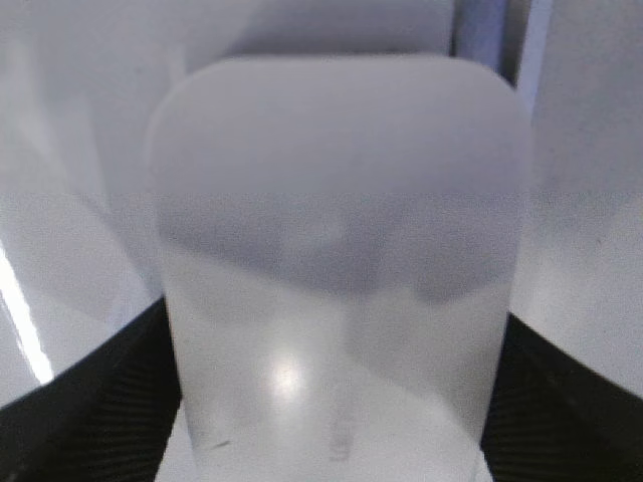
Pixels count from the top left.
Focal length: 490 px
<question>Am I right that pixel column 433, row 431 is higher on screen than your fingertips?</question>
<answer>No.</answer>
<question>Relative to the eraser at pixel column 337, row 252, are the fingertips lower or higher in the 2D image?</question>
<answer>In the 2D image, the fingertips appear lower than the eraser at pixel column 337, row 252.</answer>
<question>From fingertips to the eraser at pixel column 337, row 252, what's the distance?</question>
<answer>I'd put it at 42mm.</answer>
